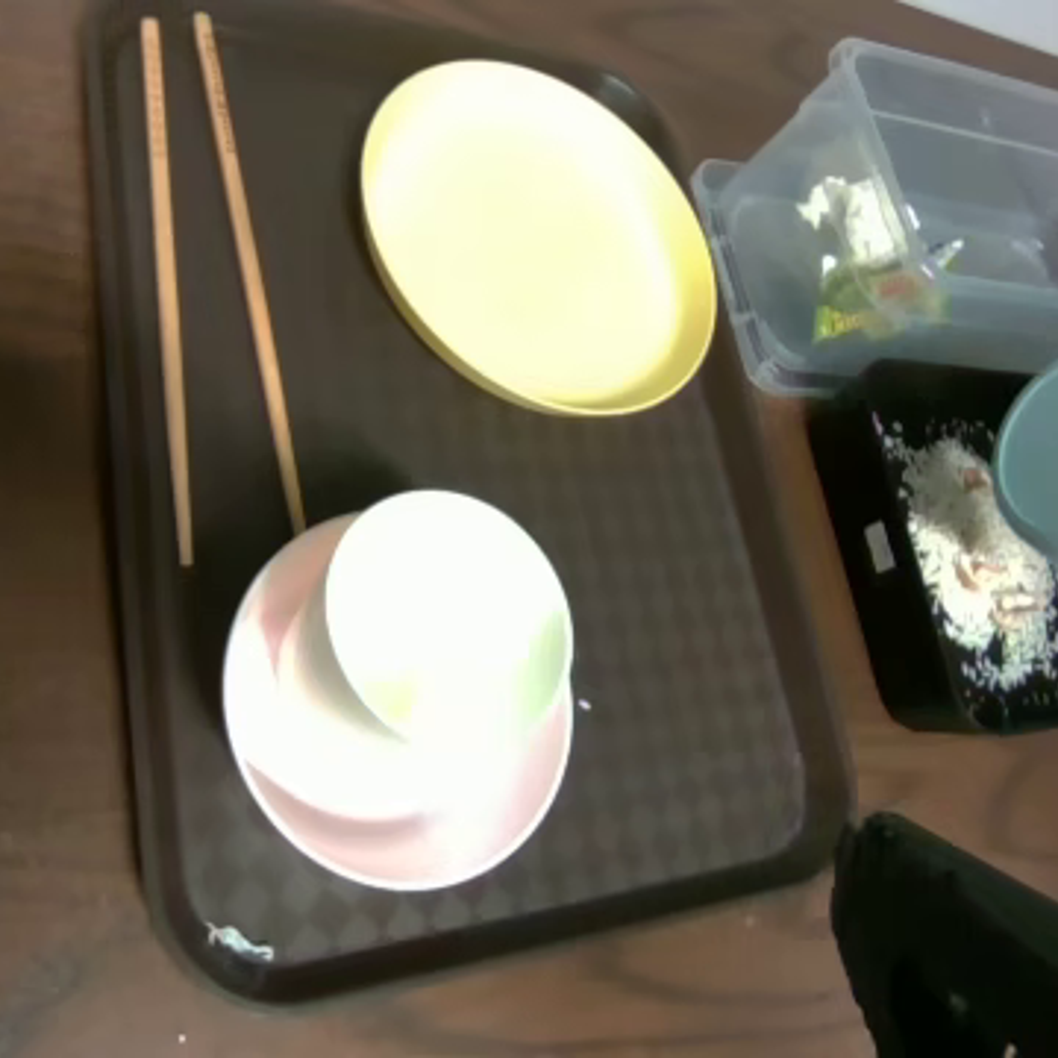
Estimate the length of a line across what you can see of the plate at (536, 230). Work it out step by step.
Real span ~ 18.5 cm
Edge pixels: (388, 96), (679, 387)
Span in pixels = sqrt((679 - 388)**2 + (387 - 96)**2) = 412 px
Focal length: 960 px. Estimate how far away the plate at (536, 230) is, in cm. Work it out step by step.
Depth = focal length * real span / span in pixels = 960 * 18.5 / 412 = 43.1 cm
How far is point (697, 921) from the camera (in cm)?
37.5
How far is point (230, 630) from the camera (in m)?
0.331
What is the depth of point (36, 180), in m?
0.360
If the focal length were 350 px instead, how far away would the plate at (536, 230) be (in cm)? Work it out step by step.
Depth = focal length * real span / span in pixels = 350 * 18.5 / 412 = 15.7 cm
